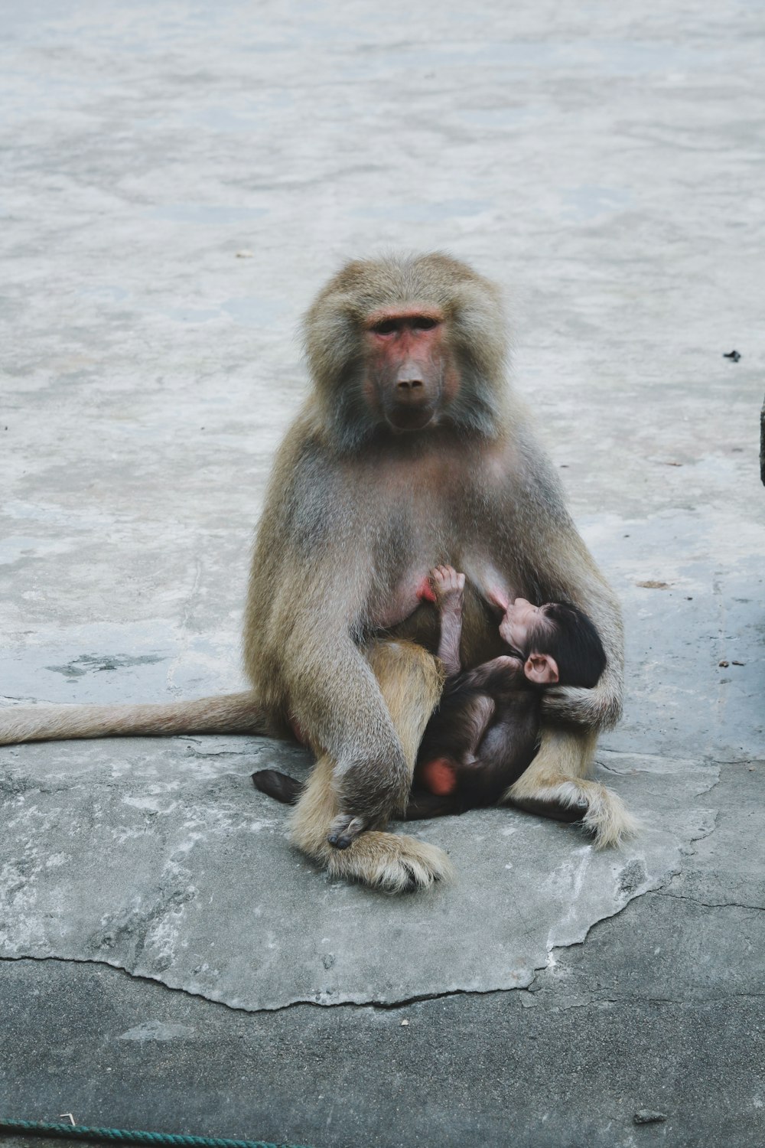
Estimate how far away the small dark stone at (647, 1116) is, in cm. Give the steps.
Edge pixels: (632, 1118), (666, 1114)
Real size: about 7.1 cm
Size in the image = sqrt((666 - 632)^2 + (1118 - 1114)^2) = 34 px
Focal length: about 1470 px
Distance from the camera = focal length * real size / size in the image = 1470 * 7.1 / 34 = 307.0 cm
